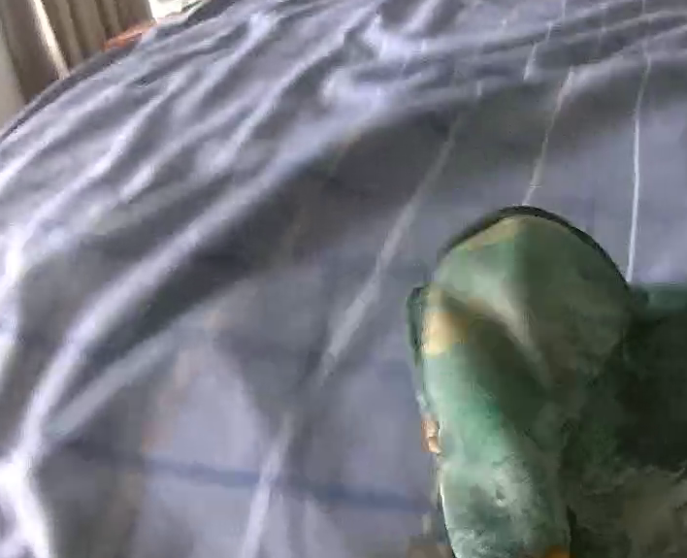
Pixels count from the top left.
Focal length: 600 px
The z-distance from the camera to pixel [321, 478] is 171 millimeters.
Pixel [238, 82] is at a depth of 533 millimeters.
Relative to the camera, pixel [486, 399] sits at a depth of 92 millimeters.
The camera sees pixel [197, 400] at a depth of 202 millimeters.
From the viewpoint of this photo, pixel [645, 224] is 235 millimeters away.
Pixel [645, 224] and pixel [364, 475] are 163 millimeters apart.
The estimated distance from pixel [321, 478] to pixel [166, 507] is 52 millimeters.
